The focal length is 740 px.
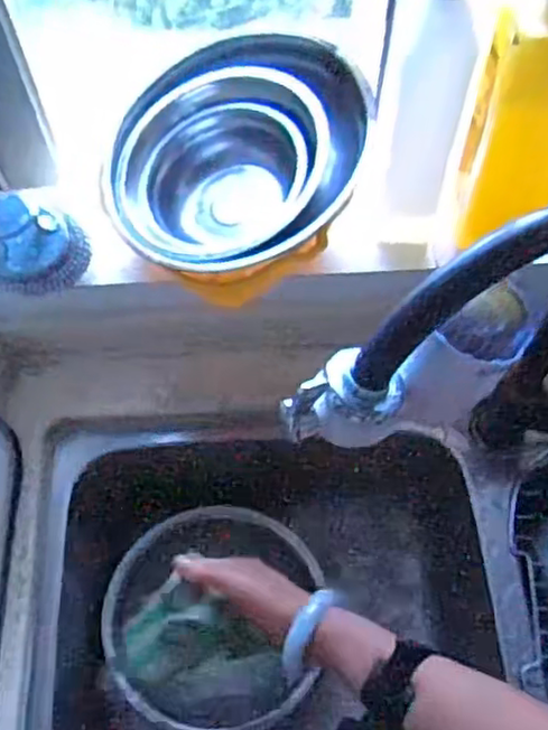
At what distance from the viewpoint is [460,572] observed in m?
0.70

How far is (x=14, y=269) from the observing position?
62.2 cm

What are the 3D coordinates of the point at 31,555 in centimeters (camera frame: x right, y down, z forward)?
(-21.1, 16.7, 63.5)

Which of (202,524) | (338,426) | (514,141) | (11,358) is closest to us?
(338,426)

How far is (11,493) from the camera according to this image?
636mm

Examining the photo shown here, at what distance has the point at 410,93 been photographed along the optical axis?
1.788ft

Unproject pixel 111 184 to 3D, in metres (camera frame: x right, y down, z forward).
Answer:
(-0.133, -0.147, 0.615)

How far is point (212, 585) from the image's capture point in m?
0.56

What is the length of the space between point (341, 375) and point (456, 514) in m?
0.34

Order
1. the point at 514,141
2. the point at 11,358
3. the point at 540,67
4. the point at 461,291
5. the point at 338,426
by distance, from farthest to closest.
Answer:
the point at 11,358
the point at 514,141
the point at 540,67
the point at 338,426
the point at 461,291

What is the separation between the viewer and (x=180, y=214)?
62.9 centimetres

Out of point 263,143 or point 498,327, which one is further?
point 263,143

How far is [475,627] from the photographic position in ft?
2.23

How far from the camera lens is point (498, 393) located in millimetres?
671

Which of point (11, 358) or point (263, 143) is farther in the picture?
point (11, 358)

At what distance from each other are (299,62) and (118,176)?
171 millimetres

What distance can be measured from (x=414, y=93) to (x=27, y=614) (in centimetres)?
51.4

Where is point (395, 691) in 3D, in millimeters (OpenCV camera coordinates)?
(83, 224, 490)

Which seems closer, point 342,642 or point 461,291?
point 461,291

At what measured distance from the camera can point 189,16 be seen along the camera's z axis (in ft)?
2.42

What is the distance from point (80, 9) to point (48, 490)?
46.4 cm

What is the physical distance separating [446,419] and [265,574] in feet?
0.81

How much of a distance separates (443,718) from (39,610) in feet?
1.14
